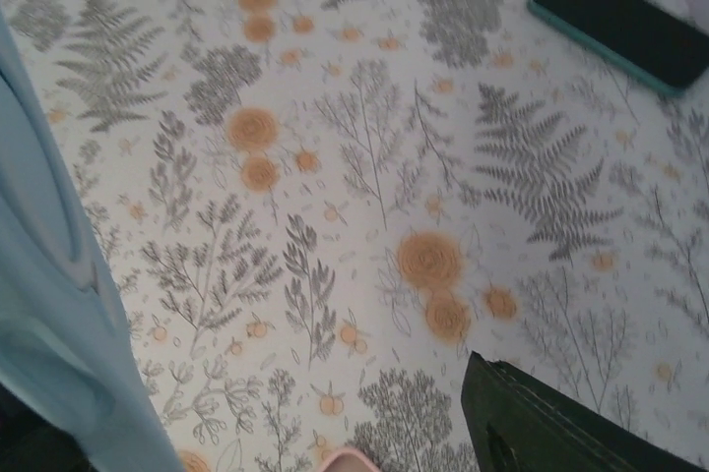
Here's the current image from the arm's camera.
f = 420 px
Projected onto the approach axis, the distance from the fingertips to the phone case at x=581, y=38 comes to 330 millimeters.
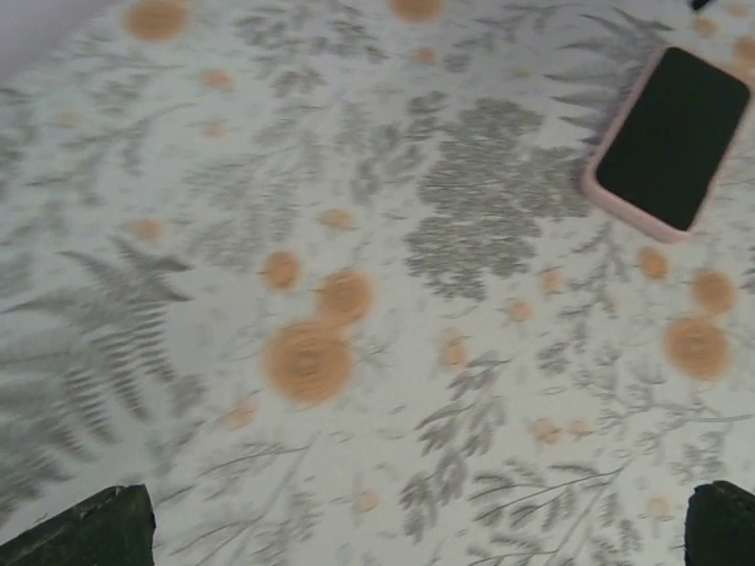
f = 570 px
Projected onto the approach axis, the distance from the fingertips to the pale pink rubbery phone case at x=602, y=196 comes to 276 millimeters.
